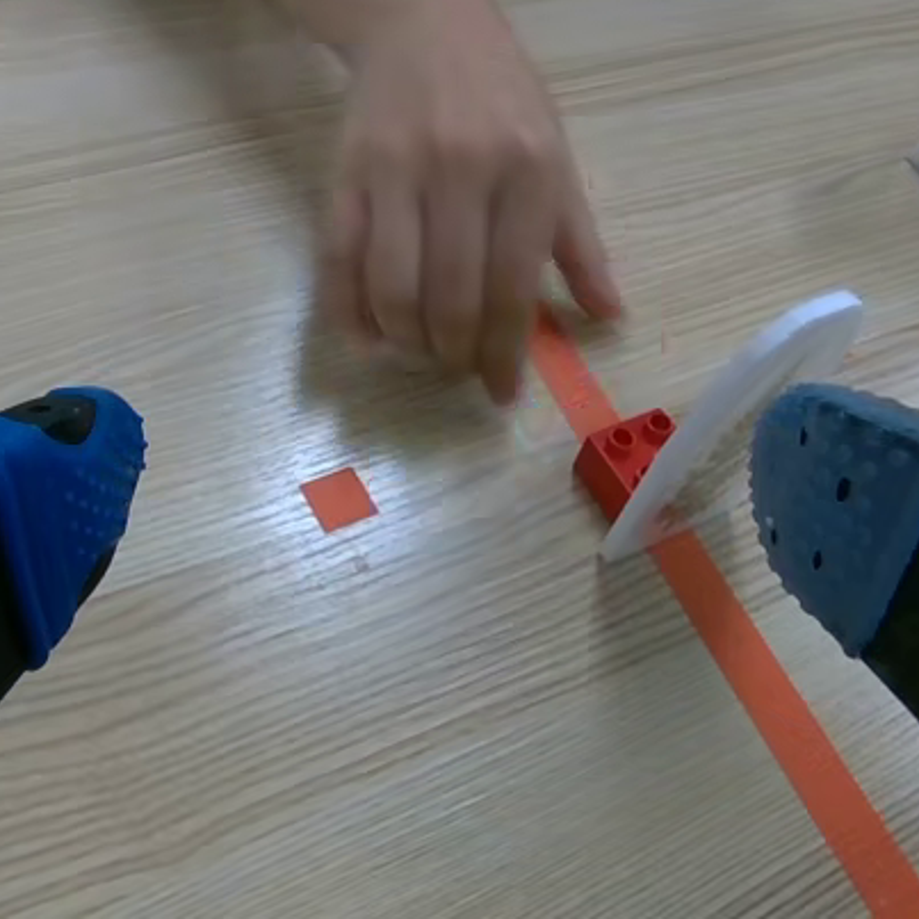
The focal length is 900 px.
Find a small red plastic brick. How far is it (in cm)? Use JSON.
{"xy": [614, 457], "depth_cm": 30.1}
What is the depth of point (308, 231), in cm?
36.6
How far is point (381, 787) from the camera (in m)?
0.250
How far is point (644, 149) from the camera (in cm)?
42.5
